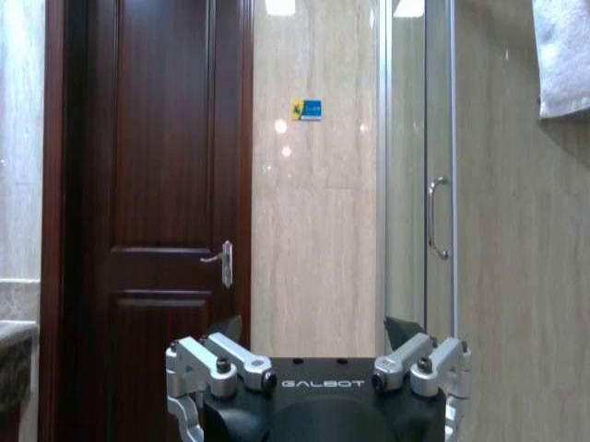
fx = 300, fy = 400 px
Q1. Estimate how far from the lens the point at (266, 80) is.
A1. 1.26 metres

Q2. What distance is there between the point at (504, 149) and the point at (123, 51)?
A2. 1.70 metres

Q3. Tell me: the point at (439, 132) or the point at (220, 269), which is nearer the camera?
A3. The point at (439, 132)

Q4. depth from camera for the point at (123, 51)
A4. 1.34 metres

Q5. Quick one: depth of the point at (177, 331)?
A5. 1.32 metres

